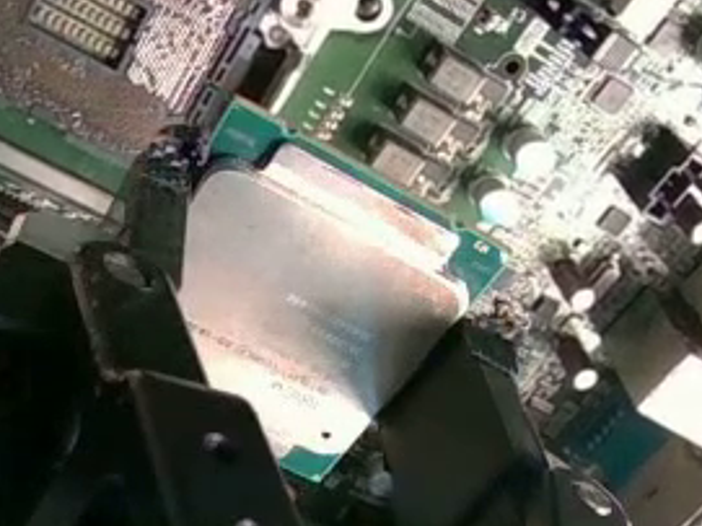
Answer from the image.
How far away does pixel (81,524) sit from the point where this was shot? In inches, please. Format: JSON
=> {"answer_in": 3.5}
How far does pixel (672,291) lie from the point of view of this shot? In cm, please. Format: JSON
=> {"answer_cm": 24.3}
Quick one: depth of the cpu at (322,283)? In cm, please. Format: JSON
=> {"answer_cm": 14.5}
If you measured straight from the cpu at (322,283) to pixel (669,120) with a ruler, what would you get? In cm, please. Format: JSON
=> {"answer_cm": 11.0}
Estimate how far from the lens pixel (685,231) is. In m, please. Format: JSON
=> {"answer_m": 0.227}
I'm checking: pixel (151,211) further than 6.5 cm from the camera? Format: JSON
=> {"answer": true}
